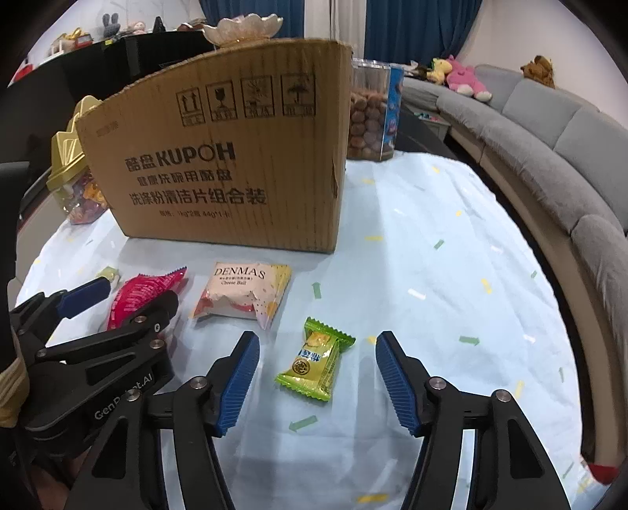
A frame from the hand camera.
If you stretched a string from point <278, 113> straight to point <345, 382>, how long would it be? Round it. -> 15 centimeters
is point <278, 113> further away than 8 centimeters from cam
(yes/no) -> yes
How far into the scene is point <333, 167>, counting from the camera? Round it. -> 13 centimeters
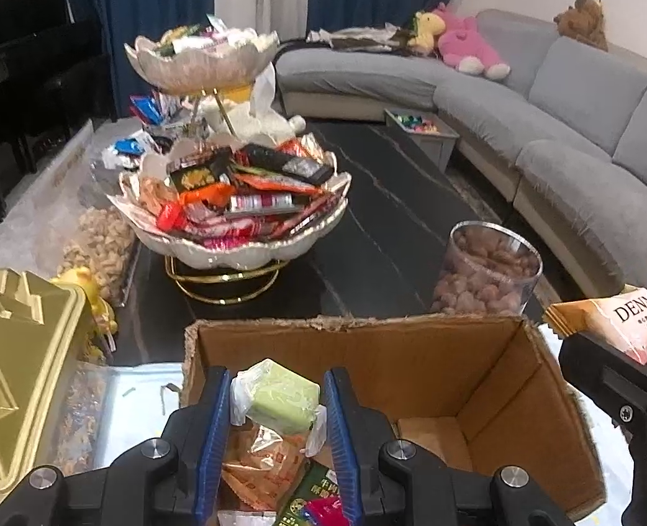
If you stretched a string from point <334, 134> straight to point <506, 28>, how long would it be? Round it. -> 192 centimeters
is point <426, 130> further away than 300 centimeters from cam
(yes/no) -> no
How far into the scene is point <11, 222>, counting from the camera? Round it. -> 120 centimeters
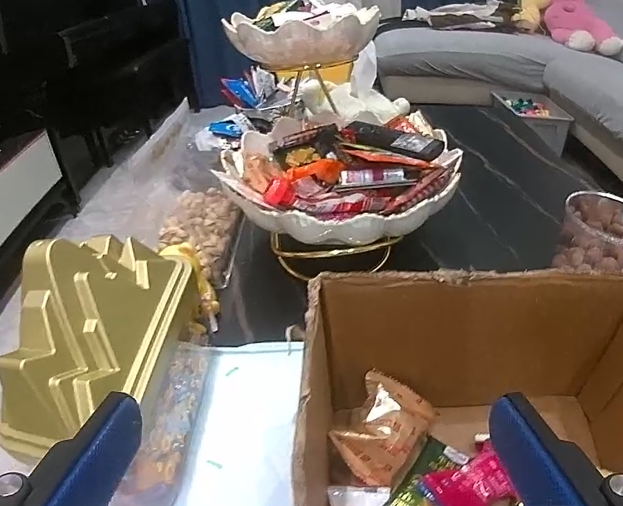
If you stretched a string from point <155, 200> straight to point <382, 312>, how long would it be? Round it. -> 29 centimeters
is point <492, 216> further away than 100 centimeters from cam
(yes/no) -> no
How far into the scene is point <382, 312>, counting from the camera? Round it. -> 26 centimeters
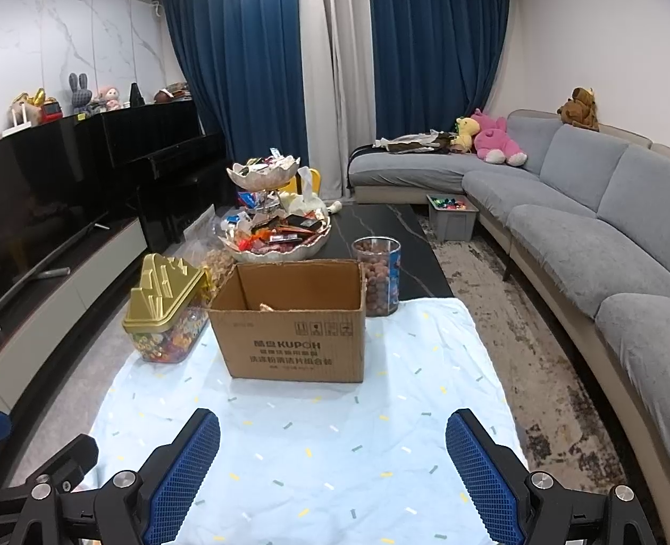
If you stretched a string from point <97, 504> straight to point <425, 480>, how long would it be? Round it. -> 40 centimeters
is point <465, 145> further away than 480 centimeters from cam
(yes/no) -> no
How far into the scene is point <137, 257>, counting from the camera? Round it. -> 171 centimeters
